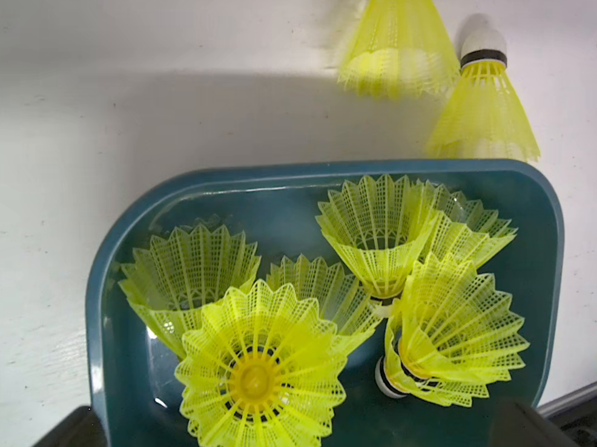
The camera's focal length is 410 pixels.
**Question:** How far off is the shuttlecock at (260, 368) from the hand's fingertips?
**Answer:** Approx. 96 mm.

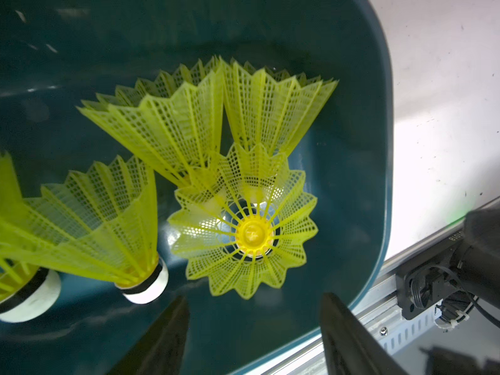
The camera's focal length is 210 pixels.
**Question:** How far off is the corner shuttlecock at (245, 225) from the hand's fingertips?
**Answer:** Approx. 47 mm.

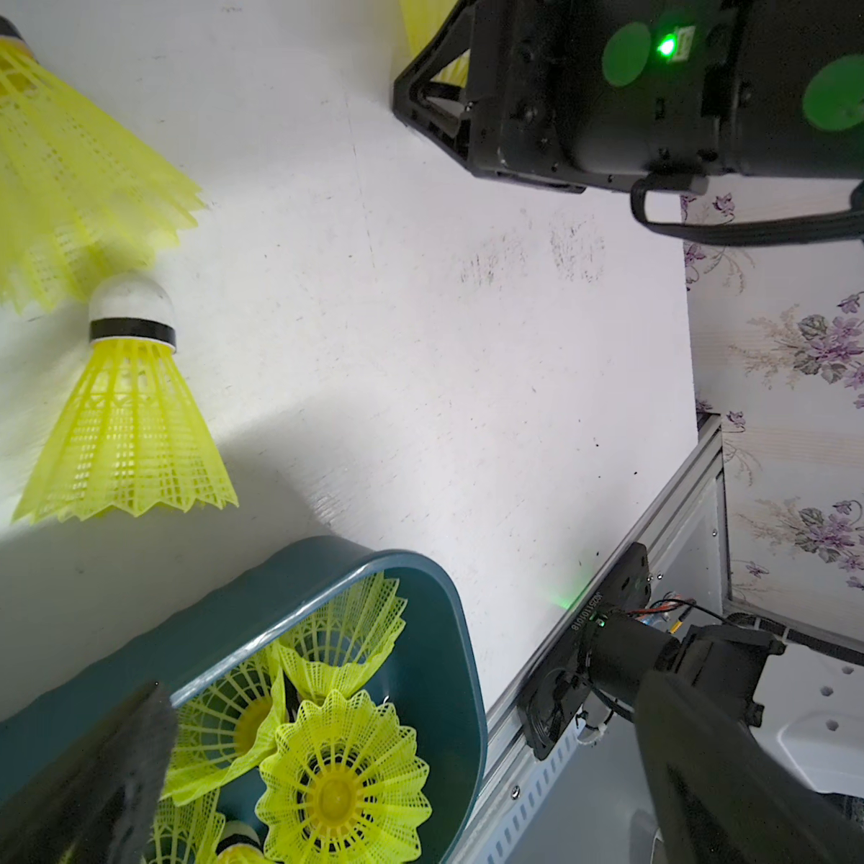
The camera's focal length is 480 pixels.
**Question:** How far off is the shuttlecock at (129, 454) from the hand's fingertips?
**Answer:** Approx. 107 mm.

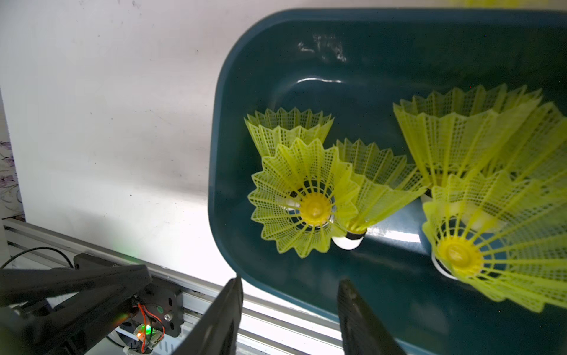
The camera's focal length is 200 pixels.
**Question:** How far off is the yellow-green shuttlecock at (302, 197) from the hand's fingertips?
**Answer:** Approx. 65 mm.

